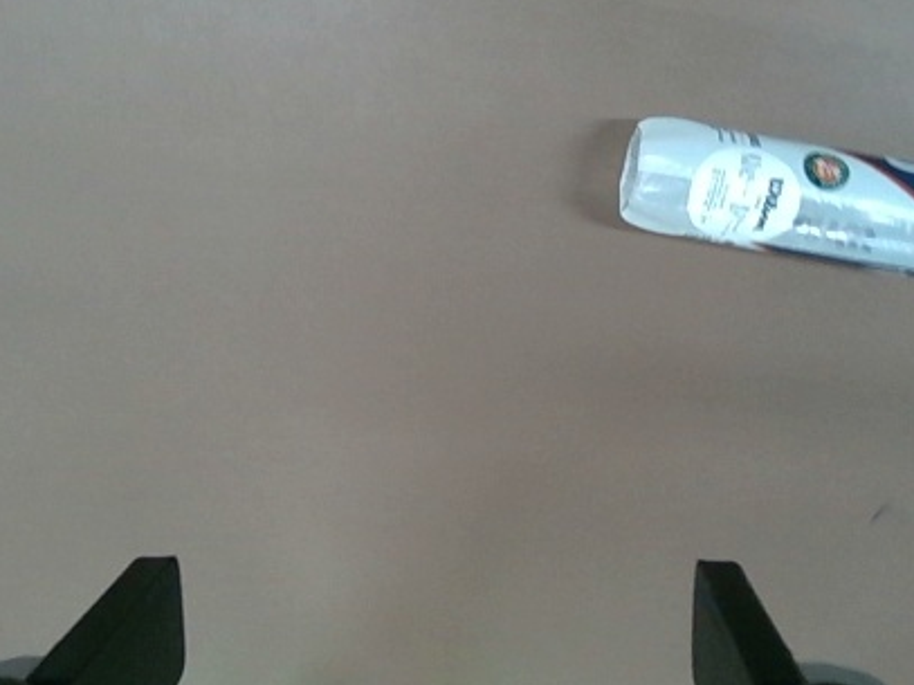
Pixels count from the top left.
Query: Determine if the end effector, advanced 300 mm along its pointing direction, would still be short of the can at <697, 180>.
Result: yes
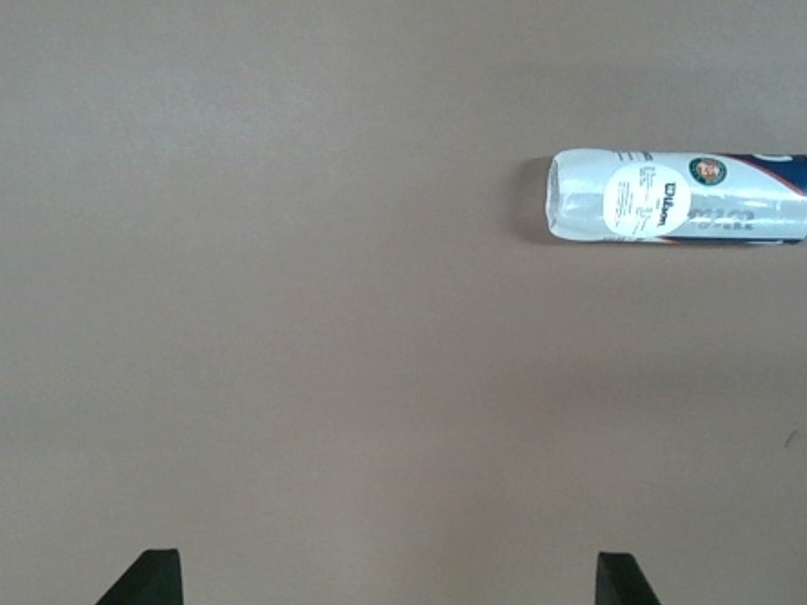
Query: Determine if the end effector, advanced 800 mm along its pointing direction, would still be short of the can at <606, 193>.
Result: no
